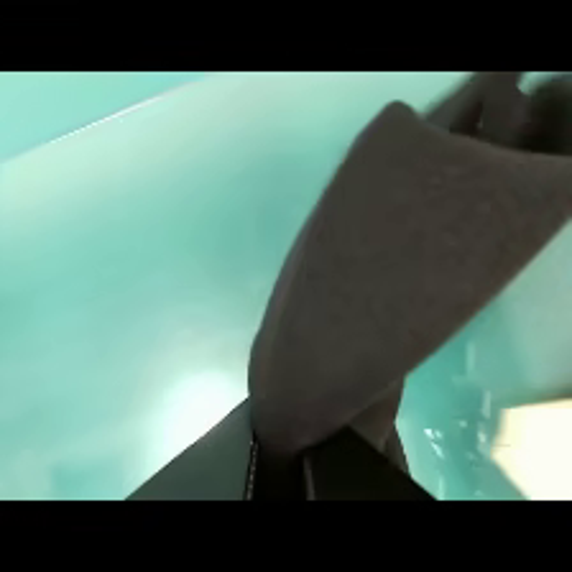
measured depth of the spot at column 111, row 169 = 540 mm
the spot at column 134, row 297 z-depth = 519 mm
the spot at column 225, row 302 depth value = 494 mm
